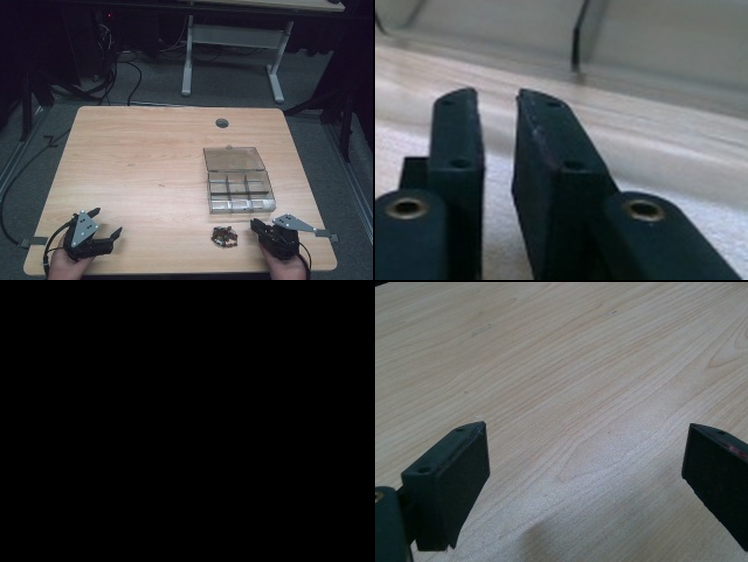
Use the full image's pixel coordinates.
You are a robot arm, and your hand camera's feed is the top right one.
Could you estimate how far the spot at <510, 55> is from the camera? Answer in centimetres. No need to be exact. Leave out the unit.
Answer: 15
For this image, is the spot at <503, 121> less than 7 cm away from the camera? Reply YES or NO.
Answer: NO
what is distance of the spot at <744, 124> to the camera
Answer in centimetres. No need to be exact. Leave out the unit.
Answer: 14
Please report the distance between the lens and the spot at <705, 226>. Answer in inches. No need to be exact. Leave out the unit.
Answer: 5
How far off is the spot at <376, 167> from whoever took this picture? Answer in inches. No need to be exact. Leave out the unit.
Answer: 5
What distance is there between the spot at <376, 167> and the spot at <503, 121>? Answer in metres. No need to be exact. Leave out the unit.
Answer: 0.04
